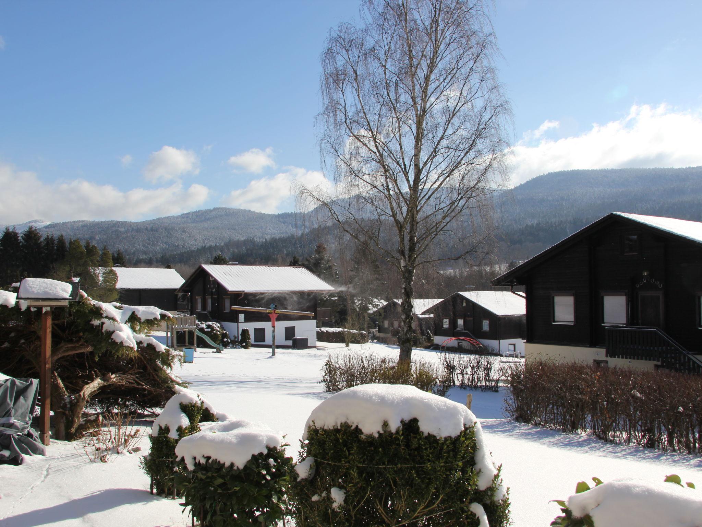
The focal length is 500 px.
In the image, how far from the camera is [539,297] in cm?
2316

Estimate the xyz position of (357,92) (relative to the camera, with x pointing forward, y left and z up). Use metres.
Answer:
(16.59, -0.22, 5.68)

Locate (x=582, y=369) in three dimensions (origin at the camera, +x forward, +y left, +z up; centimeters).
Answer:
(1150, -534, -245)

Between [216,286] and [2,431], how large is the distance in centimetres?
3481

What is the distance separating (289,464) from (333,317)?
55.9 m

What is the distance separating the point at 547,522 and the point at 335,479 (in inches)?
99.0

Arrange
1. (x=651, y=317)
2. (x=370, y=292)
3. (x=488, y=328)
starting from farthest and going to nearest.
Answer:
(x=488, y=328) → (x=370, y=292) → (x=651, y=317)

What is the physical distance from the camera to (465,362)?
58.2 feet

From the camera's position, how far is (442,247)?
16781mm

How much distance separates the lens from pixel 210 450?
13.5ft

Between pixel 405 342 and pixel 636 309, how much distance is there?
982 centimetres

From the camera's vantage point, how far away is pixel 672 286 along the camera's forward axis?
18344mm

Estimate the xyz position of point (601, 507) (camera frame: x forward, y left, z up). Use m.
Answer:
(2.44, -1.23, -1.19)

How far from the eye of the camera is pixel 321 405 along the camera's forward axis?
12.7 feet

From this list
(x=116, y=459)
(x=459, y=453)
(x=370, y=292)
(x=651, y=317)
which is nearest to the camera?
(x=459, y=453)

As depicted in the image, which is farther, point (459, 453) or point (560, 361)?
point (560, 361)

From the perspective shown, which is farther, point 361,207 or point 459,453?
point 361,207

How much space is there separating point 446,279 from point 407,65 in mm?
7253

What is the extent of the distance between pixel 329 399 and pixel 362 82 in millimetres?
14600

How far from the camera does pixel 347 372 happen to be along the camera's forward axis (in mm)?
15156

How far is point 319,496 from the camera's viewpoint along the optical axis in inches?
144

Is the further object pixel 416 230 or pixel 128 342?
pixel 416 230

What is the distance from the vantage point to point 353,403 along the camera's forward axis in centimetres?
370
